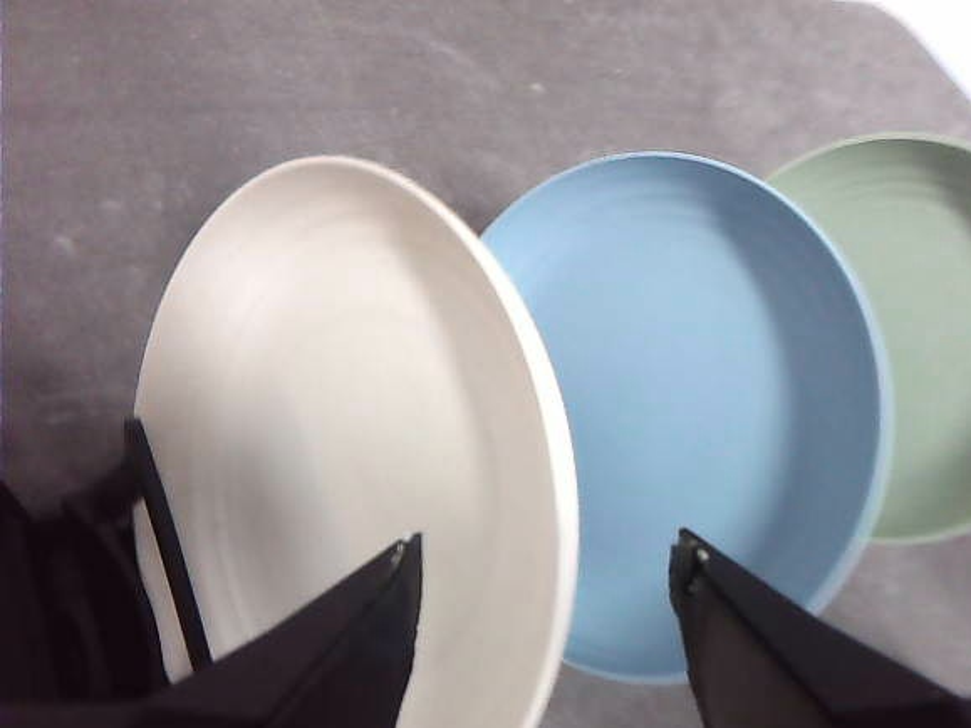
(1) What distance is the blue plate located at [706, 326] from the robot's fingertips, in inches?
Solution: The blue plate located at [706, 326] is 7.5 in away.
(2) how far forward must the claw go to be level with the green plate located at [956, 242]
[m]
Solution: 0.257 m forward.
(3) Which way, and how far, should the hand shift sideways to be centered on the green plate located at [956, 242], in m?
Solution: 0.196 m right, roughly.
